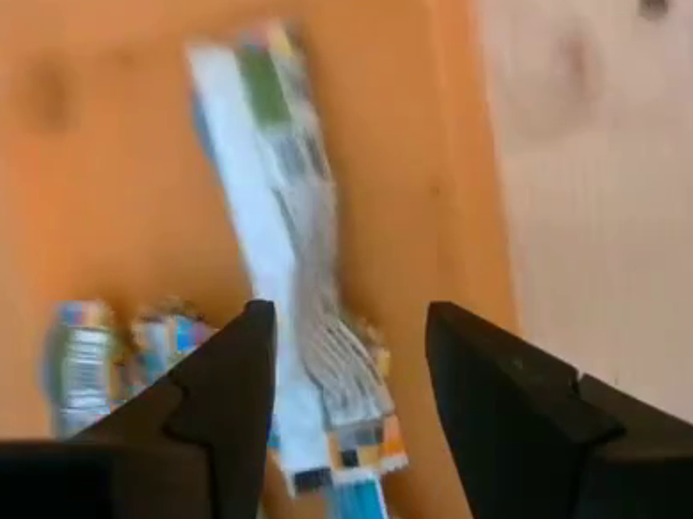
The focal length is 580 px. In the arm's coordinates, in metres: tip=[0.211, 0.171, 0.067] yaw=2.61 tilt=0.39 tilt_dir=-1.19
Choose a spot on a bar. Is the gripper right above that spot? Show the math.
Bar: pixel (279, 187)
Where the gripper would land: (405, 256)
Offset right in the picture ≈ -0.031 m
Offset up in the picture ≈ 0.023 m
Picture right, in the arm's axes = (cos(yaw), sin(yaw)) = (cos(2.61), sin(2.61)) = (-0.862, 0.507)
Picture up, in the arm's axes = (-sin(yaw), cos(yaw)) = (-0.507, -0.862)
Move = offset right × picture right + offset up × picture up = -0.031 × (-0.862, 0.507) + 0.023 × (-0.507, -0.862) = (0.015, -0.036) m
New position = tip + move = (0.211, 0.171) + (0.015, -0.036) = (0.226, 0.135) m
Length of the move = √(0.015² + (-0.036)²) = 0.039 m
Lined up (within 0.02 m)? 0.039 ≥ 0.02, so no
